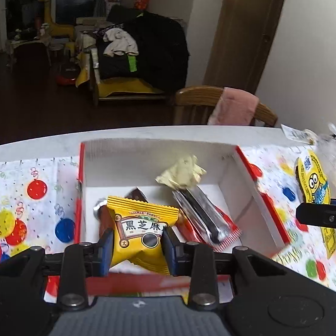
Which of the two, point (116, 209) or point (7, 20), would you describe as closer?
point (116, 209)

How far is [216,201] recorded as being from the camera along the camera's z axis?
440 mm

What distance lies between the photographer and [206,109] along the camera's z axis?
2.909 ft

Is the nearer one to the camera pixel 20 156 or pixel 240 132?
pixel 20 156

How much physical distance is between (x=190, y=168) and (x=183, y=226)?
9.7 cm

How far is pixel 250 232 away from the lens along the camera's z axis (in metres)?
0.352

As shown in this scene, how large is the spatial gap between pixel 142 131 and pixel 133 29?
1538mm

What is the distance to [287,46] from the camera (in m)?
0.950

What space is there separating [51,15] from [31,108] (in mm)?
2916

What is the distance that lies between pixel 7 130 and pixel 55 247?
1743 millimetres

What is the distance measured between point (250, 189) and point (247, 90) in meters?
2.656

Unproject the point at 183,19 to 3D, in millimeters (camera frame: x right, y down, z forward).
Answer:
(198, -1403, 1796)

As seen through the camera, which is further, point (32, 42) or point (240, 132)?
point (32, 42)

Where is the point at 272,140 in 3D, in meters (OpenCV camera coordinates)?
(0.345, -0.090, 0.682)

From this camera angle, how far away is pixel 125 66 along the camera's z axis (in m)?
1.672

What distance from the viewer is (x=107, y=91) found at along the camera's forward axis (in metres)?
1.851

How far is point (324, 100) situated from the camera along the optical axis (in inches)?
32.87

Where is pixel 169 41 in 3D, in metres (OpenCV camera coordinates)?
(0.047, -1.086, 1.721)

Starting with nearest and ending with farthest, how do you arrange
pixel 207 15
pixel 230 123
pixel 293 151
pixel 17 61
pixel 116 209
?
pixel 116 209 → pixel 293 151 → pixel 230 123 → pixel 207 15 → pixel 17 61

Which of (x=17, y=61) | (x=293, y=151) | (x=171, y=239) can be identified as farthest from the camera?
(x=17, y=61)

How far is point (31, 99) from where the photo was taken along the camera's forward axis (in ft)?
6.272

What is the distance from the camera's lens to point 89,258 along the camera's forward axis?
0.319 ft

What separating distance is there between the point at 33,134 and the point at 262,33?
101.64 inches
